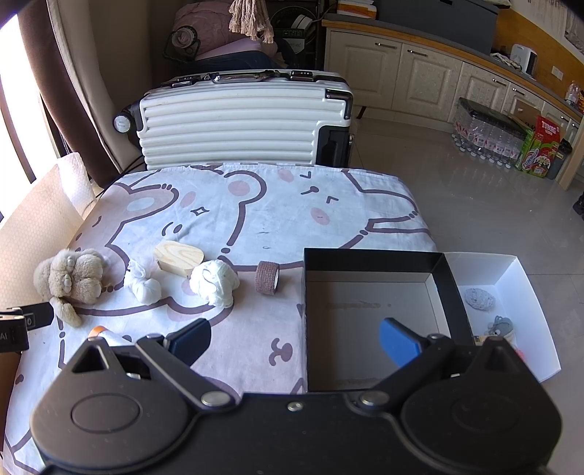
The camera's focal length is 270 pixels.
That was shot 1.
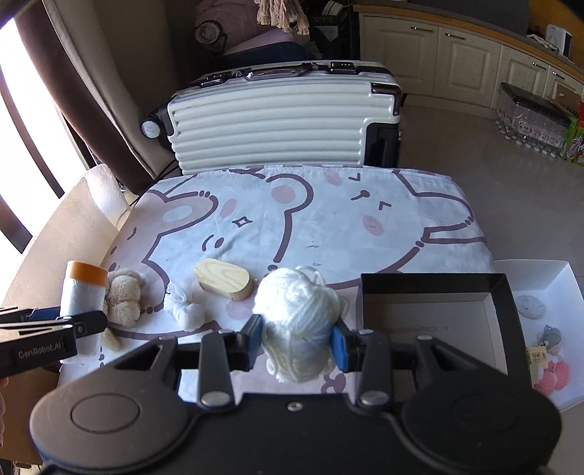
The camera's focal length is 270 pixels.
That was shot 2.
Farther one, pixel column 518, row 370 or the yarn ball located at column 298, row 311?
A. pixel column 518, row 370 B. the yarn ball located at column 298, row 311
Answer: A
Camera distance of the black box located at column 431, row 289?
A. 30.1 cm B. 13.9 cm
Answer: A
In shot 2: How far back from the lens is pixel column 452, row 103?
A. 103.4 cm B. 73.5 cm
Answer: A
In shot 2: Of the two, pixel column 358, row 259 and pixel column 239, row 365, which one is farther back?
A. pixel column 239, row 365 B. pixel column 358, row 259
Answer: B
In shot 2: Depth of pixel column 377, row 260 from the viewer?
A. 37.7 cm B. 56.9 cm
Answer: A
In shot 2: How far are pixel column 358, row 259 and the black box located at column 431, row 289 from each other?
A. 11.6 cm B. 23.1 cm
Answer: A
